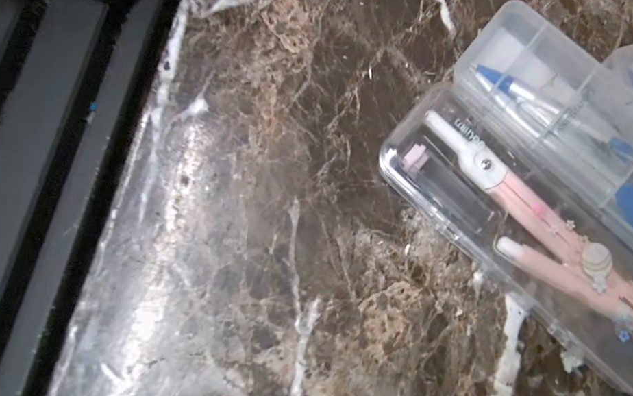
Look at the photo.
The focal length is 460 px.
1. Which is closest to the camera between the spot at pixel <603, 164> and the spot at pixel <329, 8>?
The spot at pixel <603, 164>
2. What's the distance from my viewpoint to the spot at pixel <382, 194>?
18.9 centimeters
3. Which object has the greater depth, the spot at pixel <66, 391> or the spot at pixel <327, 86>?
The spot at pixel <327, 86>
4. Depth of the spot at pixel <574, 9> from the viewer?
21.0 centimeters
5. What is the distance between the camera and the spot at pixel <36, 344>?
17.6 centimeters
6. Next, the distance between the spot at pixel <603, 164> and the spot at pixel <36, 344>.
21.7 centimeters
